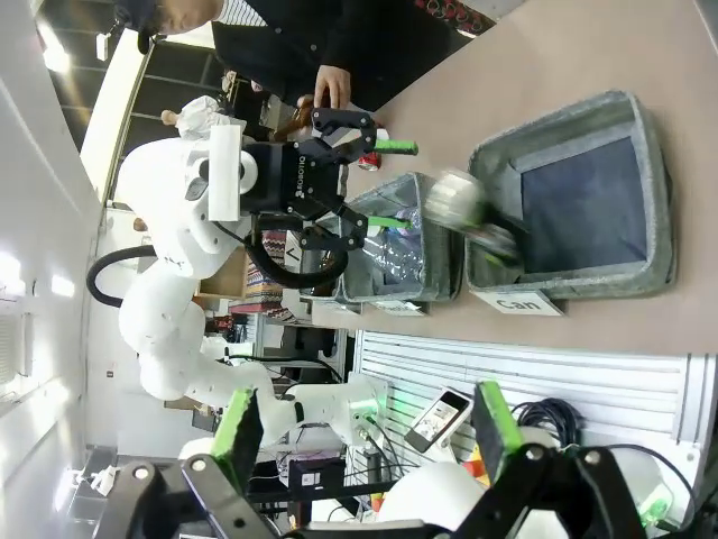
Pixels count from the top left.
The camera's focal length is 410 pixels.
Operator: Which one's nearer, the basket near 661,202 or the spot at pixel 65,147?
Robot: basket near 661,202
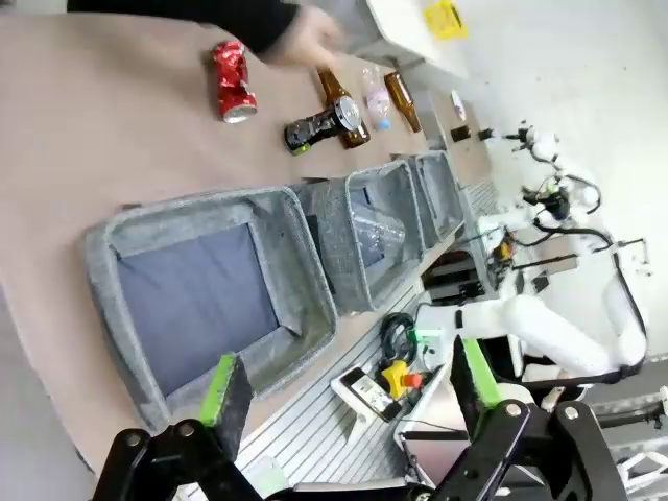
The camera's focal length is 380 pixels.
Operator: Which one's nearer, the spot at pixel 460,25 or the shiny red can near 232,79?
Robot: shiny red can near 232,79
